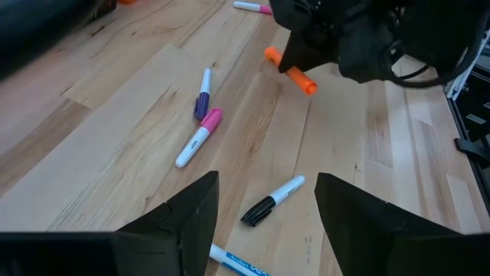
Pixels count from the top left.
How big a vertical shift, in the gripper's own frame, aims the gripper at the blue-and-white marker near 223,257, in centimeters? Answer: Target offset 10.1 cm down.
How big a vertical shift, in the gripper's own frame, aims the gripper at the black-capped white marker near 261,210, in centimeters? Answer: Target offset 8.5 cm down.
How big a vertical shift, in the gripper's own frame, aims the gripper at the purple-capped marker near 203,99, in centimeters? Answer: Target offset 0.1 cm up.
You're trying to reach the pink-capped marker near 211,119. Move left or right? Answer: Pretty sure it's left.
